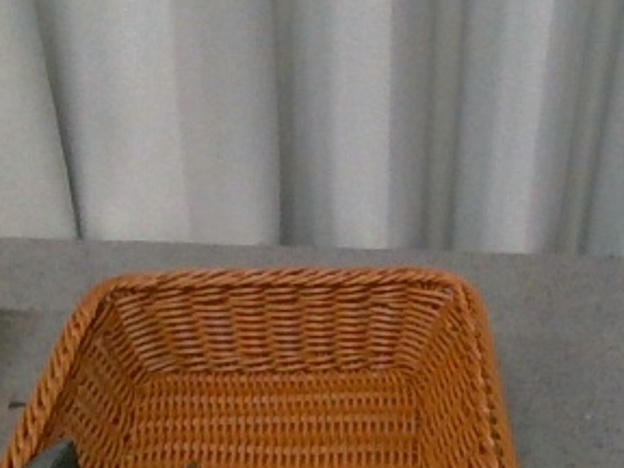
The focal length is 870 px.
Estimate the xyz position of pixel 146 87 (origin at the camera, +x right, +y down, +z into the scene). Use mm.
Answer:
(-126, -111, 668)

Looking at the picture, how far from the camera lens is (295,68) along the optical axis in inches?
26.63

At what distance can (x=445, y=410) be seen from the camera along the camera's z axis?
18.70 inches

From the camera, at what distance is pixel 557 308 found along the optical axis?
635 millimetres

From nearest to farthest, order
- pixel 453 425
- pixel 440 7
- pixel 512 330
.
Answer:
pixel 453 425 < pixel 512 330 < pixel 440 7

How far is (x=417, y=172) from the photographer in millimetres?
709

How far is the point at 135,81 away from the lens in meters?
0.669

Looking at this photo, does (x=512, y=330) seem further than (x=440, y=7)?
No

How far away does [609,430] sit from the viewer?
511mm

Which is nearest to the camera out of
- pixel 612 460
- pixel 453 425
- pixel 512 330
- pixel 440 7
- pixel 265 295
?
pixel 453 425

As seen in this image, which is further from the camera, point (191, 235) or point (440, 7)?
point (191, 235)

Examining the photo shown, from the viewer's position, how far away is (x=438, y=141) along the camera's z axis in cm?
70.6

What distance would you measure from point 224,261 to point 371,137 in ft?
0.513

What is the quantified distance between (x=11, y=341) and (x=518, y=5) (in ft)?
1.425

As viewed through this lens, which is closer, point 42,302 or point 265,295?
point 265,295

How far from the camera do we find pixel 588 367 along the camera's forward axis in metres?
0.568

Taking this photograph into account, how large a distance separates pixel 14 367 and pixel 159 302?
0.398 ft

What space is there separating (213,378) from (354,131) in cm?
23.8

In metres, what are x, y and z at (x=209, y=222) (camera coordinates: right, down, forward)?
(-0.085, -0.009, 0.722)

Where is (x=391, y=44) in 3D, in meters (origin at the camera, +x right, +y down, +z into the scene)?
(0.058, -0.138, 0.636)

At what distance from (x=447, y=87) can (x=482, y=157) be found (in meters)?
0.063

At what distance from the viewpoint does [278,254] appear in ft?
2.364

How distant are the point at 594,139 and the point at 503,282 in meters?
0.142
